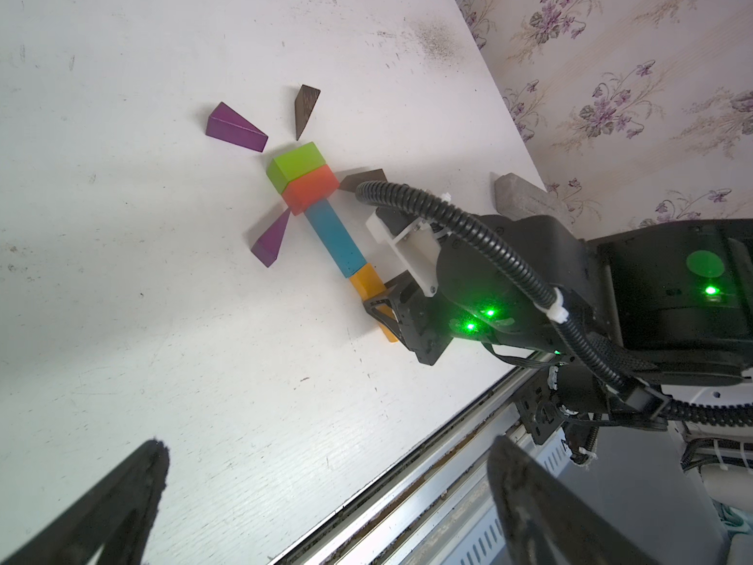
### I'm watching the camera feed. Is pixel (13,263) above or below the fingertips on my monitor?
above

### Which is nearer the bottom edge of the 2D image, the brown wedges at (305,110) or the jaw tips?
the jaw tips

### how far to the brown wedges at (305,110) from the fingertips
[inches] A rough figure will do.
15

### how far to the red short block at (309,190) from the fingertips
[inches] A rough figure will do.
12

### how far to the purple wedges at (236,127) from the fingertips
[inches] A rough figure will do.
13

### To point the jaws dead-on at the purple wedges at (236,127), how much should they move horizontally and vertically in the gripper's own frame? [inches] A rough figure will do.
left by 4; up by 2

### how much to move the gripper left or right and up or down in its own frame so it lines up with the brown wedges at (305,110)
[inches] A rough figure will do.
left by 1; up by 3

